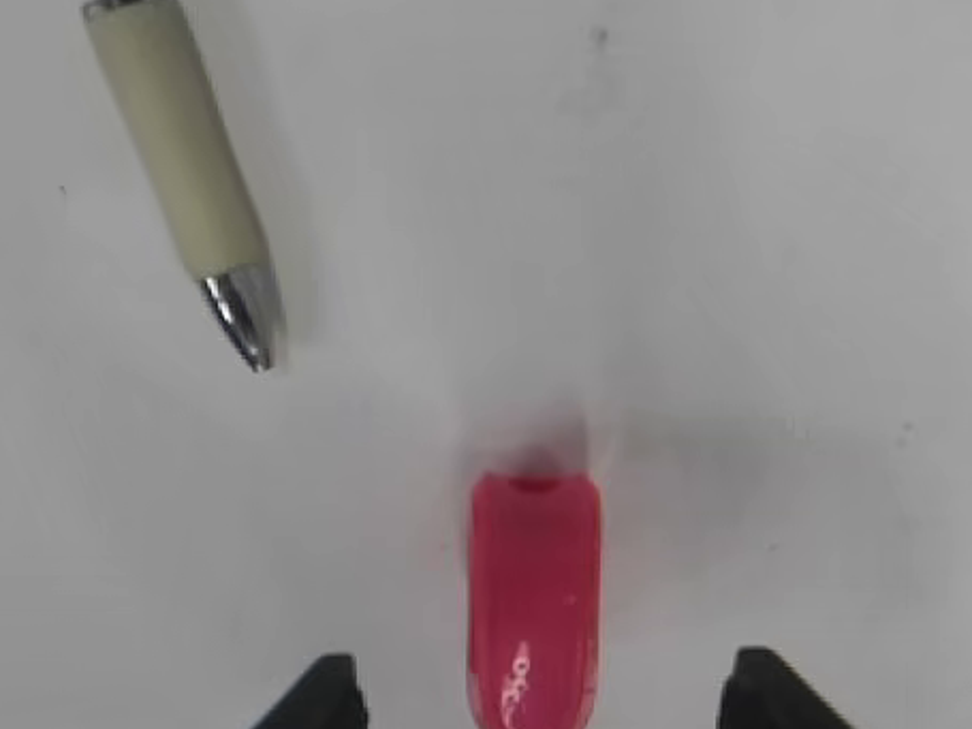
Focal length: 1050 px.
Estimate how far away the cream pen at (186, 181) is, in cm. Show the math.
Real span ≈ 1.3 cm
Endpoints: (157, 194), (237, 160)
Span in the image = √((237 - 157)² + (194 - 160)²) = 87 px
Depth = focal length × real span / span in the image = 1050 × 1.3 / 87 = 15.7 cm
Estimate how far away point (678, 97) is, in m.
0.159
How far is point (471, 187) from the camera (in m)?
0.163
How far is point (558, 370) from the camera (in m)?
0.172
